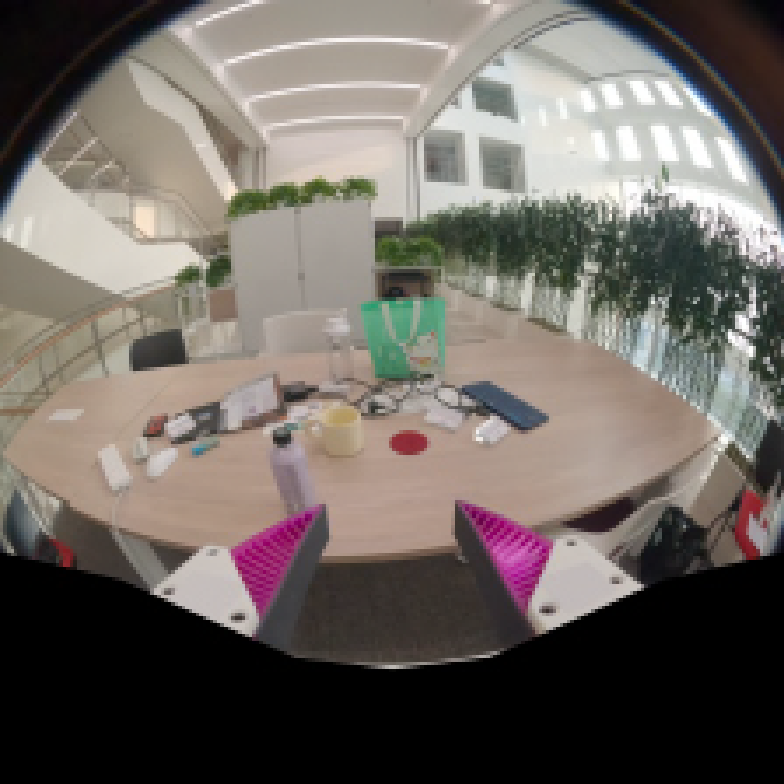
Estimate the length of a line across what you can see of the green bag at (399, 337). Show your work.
True span: about 24.6 cm
Edge pixels: (369, 337), (442, 337)
Span in the image = 442 - 369 = 73 px
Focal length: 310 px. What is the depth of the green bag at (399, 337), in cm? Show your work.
Distance = focal length * true span / span in the image = 310 * 24.6 / 73 = 104.5 cm
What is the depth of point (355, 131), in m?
5.447
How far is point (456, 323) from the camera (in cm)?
427.3
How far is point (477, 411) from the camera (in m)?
0.840
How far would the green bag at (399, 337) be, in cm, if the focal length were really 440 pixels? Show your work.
Distance = focal length * true span / span in the image = 440 * 24.6 / 73 = 148.3 cm
